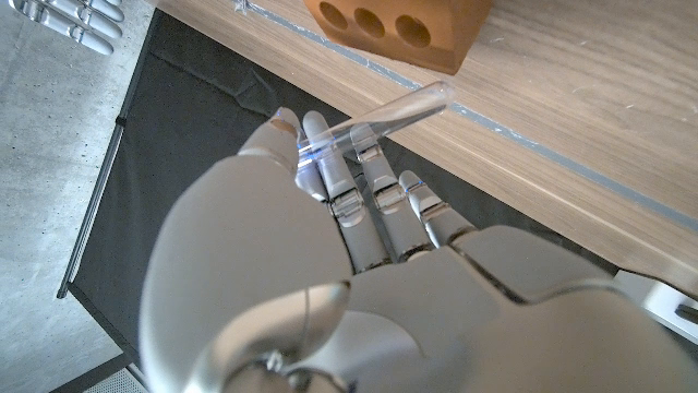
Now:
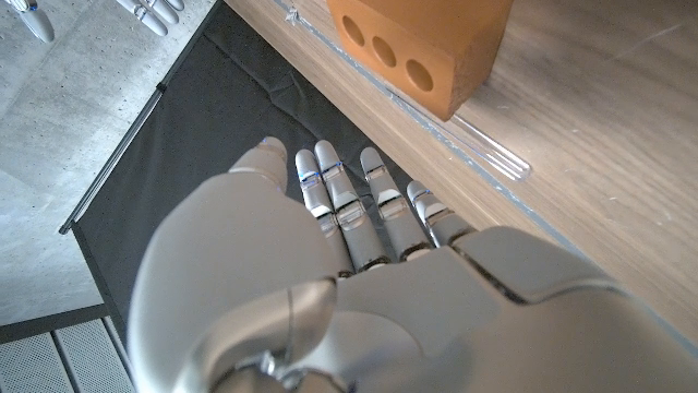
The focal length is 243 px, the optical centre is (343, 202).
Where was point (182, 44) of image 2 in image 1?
[130, 69]
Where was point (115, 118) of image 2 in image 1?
[81, 166]
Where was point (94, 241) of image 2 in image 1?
[96, 296]
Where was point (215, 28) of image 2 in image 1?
[160, 43]
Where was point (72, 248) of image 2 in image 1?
[76, 309]
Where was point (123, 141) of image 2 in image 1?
[97, 187]
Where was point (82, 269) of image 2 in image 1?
[92, 326]
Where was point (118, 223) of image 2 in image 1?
[115, 271]
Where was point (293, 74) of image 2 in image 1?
[256, 70]
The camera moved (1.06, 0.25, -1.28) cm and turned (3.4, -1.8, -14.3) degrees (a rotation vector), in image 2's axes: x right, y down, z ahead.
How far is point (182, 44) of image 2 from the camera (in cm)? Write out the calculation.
In image 1: (130, 69)
Lens distortion: small, but non-square pixels can throw off triangulation
Depth by eye: about 82.5 cm
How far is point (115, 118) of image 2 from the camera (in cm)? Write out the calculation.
In image 1: (81, 166)
Lens distortion: small
Without the rotation = (81, 166) rotated by (-3.4, 1.8, 14.3) degrees = (115, 122)
Parallax in y = 122 - 118 = 4 px, too small to triangulate
Depth by eye: about 82.6 cm
